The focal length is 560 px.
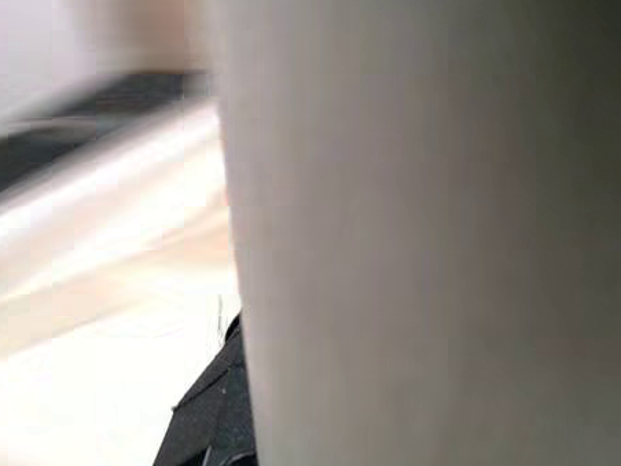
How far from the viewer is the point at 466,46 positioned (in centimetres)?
3.9

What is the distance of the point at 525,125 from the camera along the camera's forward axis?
4.0cm

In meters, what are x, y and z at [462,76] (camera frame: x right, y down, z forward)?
(0.011, -0.012, 0.040)

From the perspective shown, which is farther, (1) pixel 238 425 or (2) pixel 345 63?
(1) pixel 238 425

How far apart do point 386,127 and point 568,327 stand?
0.02 m

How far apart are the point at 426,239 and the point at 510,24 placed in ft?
0.06

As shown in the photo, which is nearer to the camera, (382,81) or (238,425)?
(382,81)

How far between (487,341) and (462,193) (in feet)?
0.05

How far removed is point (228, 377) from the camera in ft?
0.23

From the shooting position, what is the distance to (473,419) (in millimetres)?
52

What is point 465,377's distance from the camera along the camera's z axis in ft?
0.16

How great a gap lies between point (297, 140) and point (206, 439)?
0.04 m

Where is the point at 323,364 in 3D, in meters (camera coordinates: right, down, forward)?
(0.001, 0.013, 0.055)

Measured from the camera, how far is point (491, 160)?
0.04 metres

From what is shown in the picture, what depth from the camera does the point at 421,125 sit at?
0.137ft

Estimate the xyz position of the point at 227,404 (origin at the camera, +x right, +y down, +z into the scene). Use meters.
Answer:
(-0.010, 0.020, 0.067)

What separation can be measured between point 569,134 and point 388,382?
0.092 feet

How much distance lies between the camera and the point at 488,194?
4.3 cm

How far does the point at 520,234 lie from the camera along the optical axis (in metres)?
0.04
